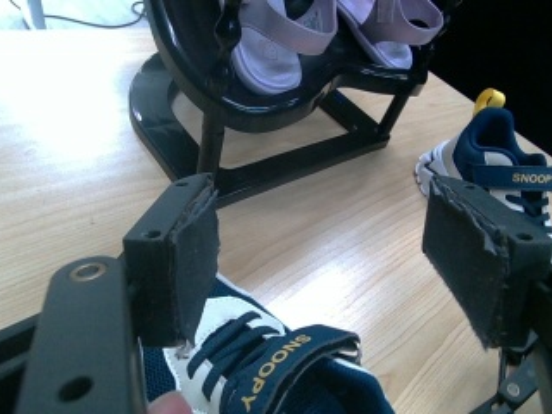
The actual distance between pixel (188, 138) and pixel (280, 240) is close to 0.13 metres.
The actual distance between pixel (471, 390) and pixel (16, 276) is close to 0.32 metres.
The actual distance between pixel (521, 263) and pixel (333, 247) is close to 0.25 metres.
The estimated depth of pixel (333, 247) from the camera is 0.32 metres.
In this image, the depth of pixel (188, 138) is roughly 0.36 metres.
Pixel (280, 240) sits 0.31 metres from the camera.
